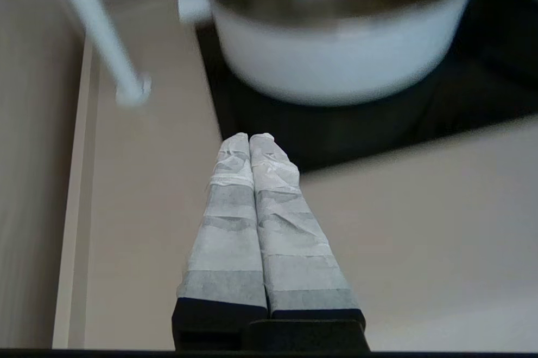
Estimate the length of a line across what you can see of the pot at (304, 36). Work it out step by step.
True size ≈ 27.8 cm
Edges: (219, 36), (453, 36)
Size in the image = 453 - 219 = 234 px
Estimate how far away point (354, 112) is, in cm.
41.9
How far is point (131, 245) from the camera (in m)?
0.373
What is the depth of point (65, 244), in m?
0.363
